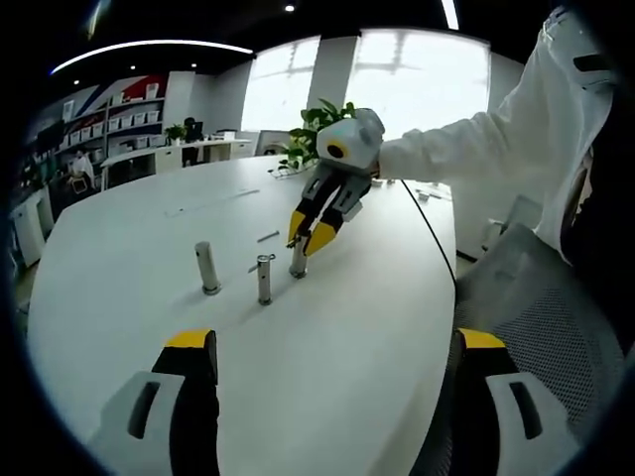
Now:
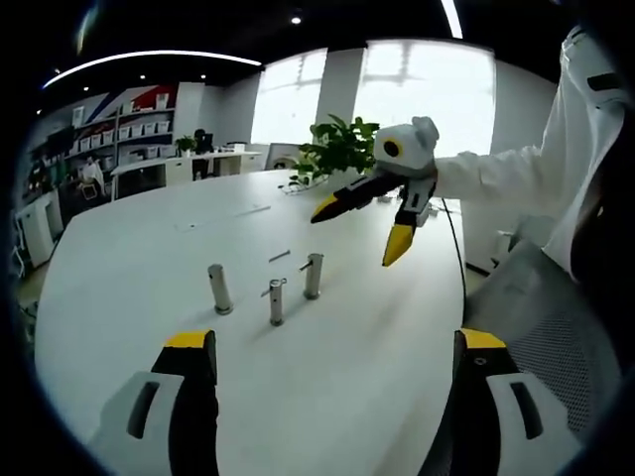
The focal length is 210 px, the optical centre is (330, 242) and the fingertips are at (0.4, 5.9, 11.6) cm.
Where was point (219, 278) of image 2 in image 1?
[207, 257]
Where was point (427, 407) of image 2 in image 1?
[421, 391]
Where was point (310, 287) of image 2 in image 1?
[296, 264]
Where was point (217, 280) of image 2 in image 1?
[205, 258]
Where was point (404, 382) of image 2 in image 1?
[396, 364]
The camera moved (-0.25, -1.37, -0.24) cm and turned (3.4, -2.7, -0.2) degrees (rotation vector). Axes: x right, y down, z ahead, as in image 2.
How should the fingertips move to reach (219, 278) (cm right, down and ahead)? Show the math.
In image 1: (207, 257)
Lens distortion: too large to triangulate
Estimated depth ~ 21.7 cm
Right of the camera ~ -12.9 cm
Down from the camera ~ 4.3 cm
From the fingertips = (right, down, depth) - fingertips = (-12.9, 4.3, 21.7) - (0.4, 5.9, 11.6) = (-13.3, -1.6, 10.1) cm
Is that point where the fingertips would close? no
